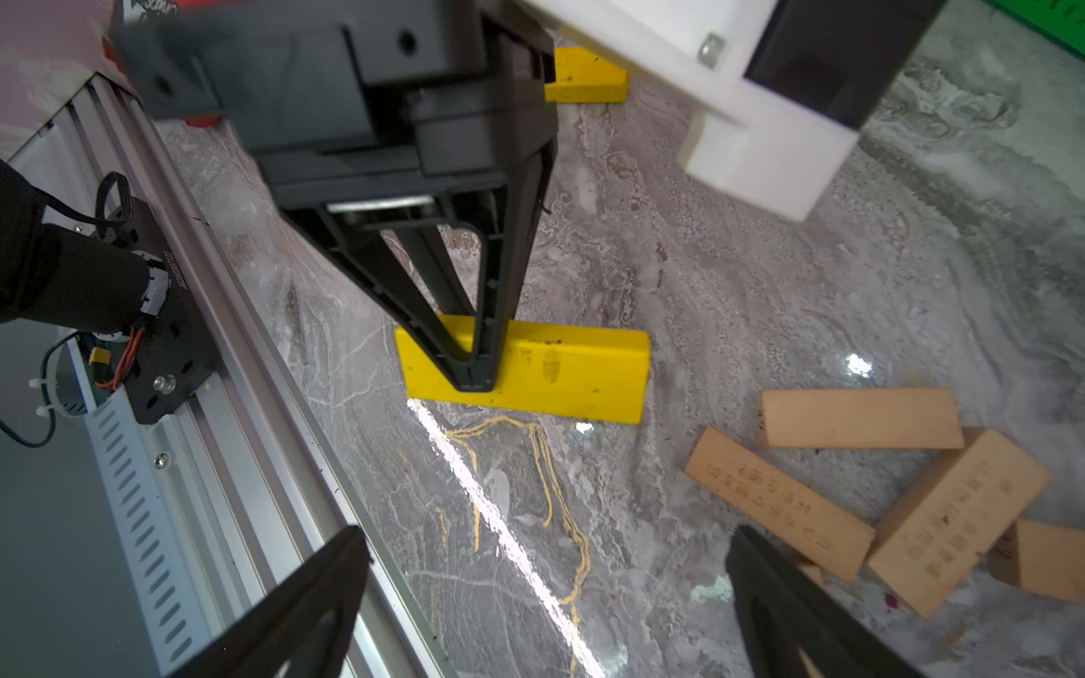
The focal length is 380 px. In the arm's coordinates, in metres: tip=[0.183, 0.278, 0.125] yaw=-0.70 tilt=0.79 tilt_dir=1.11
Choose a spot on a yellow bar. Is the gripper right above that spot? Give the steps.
Yellow bar: pixel (570, 370)
Where the gripper would land: (592, 502)
Error right in the picture ≈ 0.003 m
Error up in the picture ≈ 0.047 m
Picture right, in the arm's axes = (cos(yaw), sin(yaw)) = (cos(-0.70), sin(-0.70)) = (0.765, -0.644)
Picture up, in the arm's axes = (-sin(yaw), cos(yaw)) = (0.644, 0.765)
Move = error right × picture right + error up × picture up = 0.003 × (0.765, -0.644) + 0.047 × (0.644, 0.765) = (0.033, 0.034) m
Target = tip + move = (0.183, 0.278) + (0.033, 0.034) = (0.216, 0.312) m
Length of the move = √(0.033² + 0.034²) = 0.047 m
Lined up (within 0.02 m)? 0.047 ≥ 0.02, so no
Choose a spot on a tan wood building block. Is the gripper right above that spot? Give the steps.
Tan wood building block: pixel (800, 516)
Where the gripper would land: (592, 502)
Error right in the picture ≈ 0.092 m
Error up in the picture ≈ -0.001 m
Picture right, in the arm's axes = (cos(yaw), sin(yaw)) = (cos(-0.70), sin(-0.70)) = (0.765, -0.644)
Picture up, in the arm's axes = (-sin(yaw), cos(yaw)) = (0.644, 0.765)
Move = error right × picture right + error up × picture up = 0.092 × (0.765, -0.644) + (-0.001) × (0.644, 0.765) = (0.070, -0.060) m
Target = tip + move = (0.183, 0.278) + (0.070, -0.060) = (0.253, 0.218) m
Length of the move = √(0.070² + (-0.060)²) = 0.092 m
Lined up (within 0.02 m)? 0.092 ≥ 0.02, so no
